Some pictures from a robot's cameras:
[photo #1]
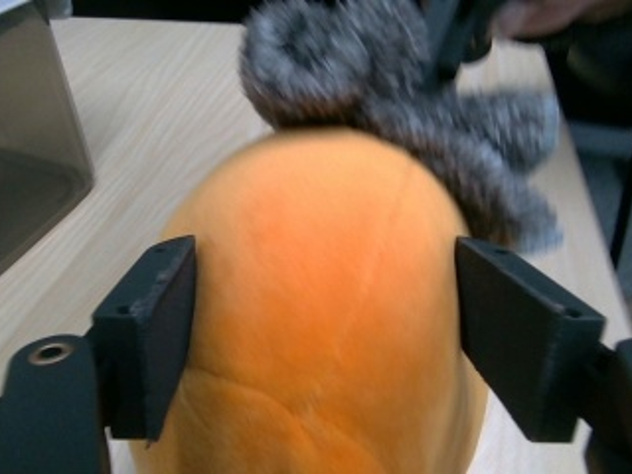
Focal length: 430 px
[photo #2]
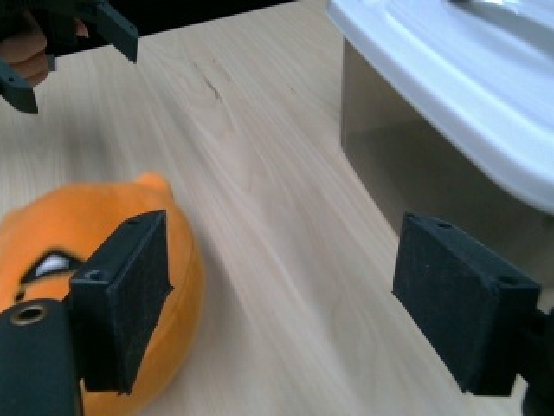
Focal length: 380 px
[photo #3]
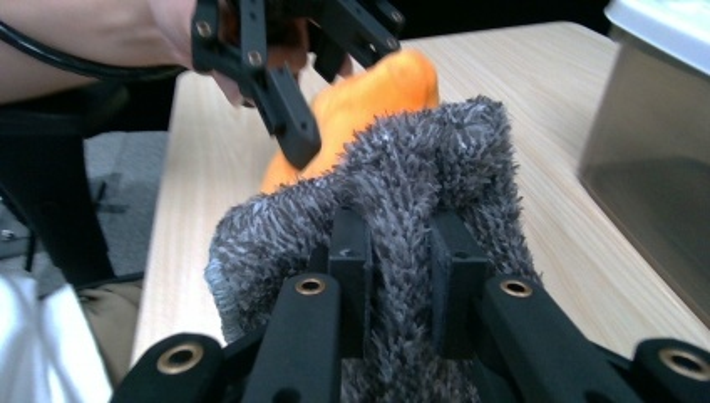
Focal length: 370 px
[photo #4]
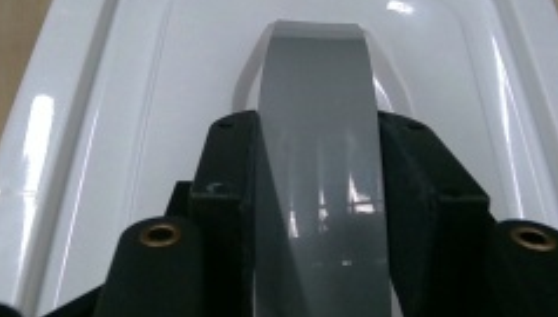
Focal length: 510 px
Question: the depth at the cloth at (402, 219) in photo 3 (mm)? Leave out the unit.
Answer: 80

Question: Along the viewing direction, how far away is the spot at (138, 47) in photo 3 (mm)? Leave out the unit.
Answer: 269

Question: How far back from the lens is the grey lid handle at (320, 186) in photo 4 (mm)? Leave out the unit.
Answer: 90

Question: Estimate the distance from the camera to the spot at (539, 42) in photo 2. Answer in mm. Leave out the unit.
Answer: 221

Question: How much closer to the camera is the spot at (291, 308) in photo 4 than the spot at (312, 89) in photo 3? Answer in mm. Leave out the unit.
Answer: 346

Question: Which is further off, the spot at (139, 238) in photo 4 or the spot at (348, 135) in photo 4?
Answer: spot at (348, 135) in photo 4

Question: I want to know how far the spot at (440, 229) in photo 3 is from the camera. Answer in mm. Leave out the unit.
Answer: 79

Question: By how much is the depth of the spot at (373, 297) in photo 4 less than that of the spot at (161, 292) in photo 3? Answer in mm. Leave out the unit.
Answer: 149

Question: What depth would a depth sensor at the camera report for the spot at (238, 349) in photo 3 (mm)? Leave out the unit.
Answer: 66

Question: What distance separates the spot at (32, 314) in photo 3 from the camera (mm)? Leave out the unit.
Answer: 278

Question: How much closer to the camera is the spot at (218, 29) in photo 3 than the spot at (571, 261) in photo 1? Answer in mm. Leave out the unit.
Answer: 90

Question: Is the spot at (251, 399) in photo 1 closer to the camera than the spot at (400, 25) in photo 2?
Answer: yes

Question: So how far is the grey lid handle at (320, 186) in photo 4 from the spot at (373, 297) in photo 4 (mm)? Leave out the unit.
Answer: 20

